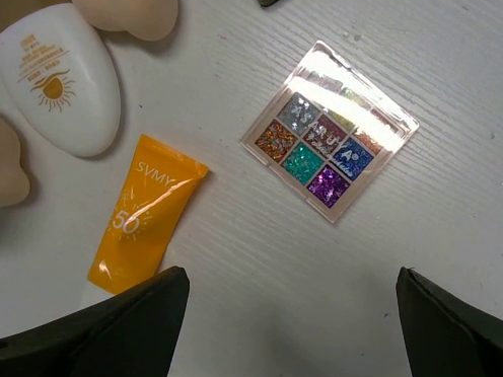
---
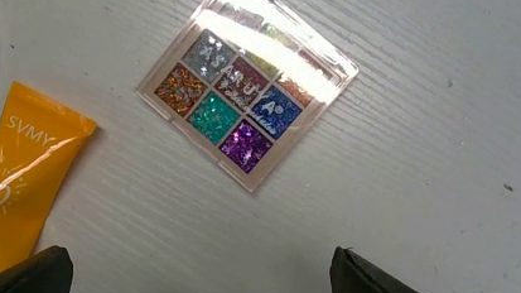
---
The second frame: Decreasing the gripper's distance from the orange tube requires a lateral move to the left.
